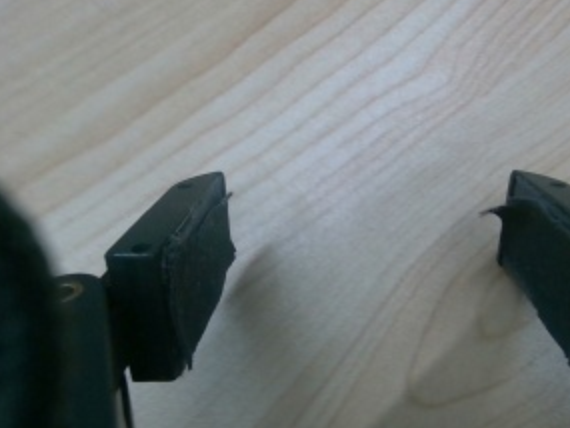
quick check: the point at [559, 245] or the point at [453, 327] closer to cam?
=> The point at [559, 245]
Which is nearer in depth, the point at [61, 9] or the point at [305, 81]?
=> The point at [305, 81]
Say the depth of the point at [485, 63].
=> 0.127 m
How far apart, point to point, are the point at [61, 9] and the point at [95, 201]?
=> 0.088 m
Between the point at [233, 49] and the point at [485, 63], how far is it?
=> 0.081 m
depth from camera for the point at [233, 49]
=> 0.147 m
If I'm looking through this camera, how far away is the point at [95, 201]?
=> 0.129 m
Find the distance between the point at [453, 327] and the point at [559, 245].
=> 0.035 m
